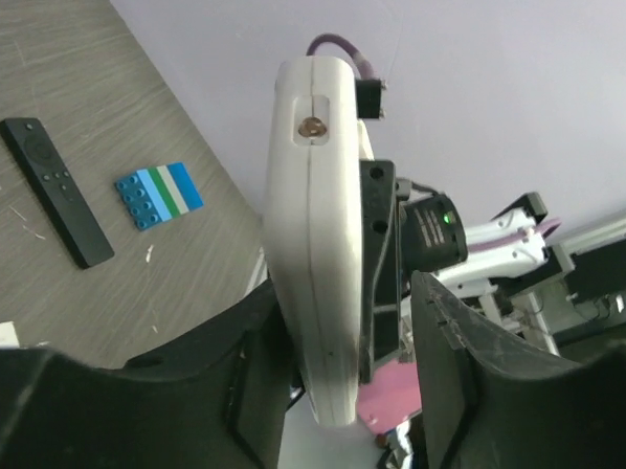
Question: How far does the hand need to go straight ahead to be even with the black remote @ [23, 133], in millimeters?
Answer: 241 millimeters

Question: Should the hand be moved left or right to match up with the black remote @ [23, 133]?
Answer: left

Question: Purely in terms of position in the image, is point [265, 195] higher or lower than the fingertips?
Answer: higher

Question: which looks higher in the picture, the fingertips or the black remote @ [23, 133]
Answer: the black remote @ [23, 133]

